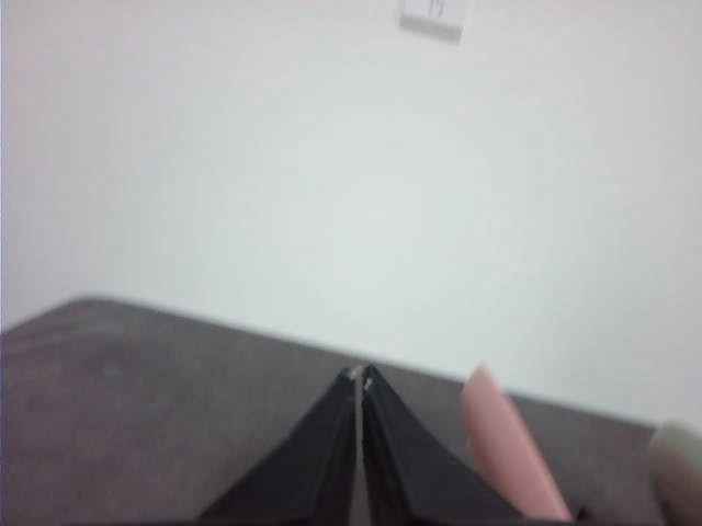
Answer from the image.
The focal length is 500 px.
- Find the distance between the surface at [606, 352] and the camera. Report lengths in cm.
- That's 74.2 cm.
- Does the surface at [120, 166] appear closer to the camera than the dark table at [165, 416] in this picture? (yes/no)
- No
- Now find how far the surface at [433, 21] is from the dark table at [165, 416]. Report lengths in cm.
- Estimated: 55.4 cm.
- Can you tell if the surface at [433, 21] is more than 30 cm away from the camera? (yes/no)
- Yes
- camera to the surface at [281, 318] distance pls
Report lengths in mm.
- Depth: 743 mm.
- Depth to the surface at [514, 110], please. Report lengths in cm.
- Roughly 66.5 cm.
